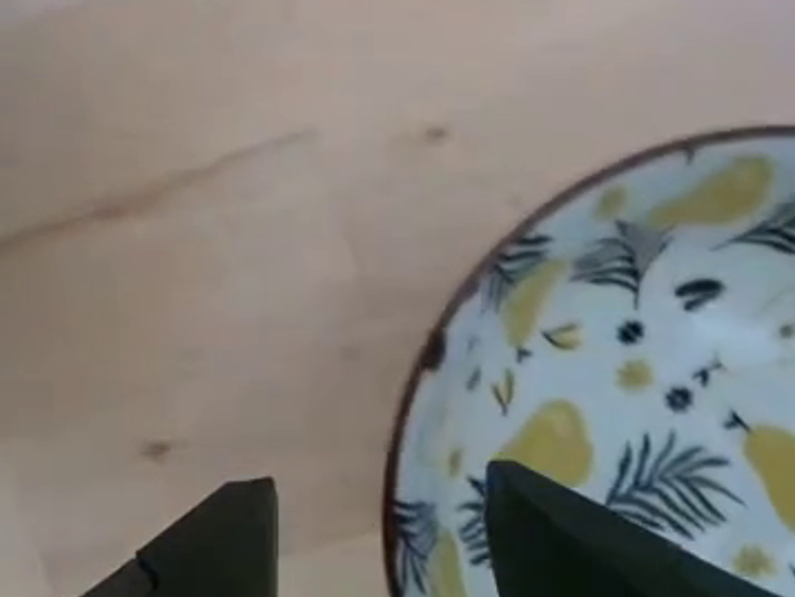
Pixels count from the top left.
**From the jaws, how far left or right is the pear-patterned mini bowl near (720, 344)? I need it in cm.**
right 7.9 cm

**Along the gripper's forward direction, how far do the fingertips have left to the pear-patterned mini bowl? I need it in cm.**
5.1 cm

